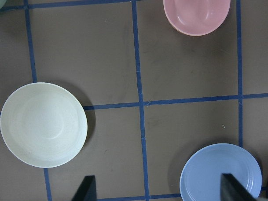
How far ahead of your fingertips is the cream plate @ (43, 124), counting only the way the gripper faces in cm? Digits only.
32.9
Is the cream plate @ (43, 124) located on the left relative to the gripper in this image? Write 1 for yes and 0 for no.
1
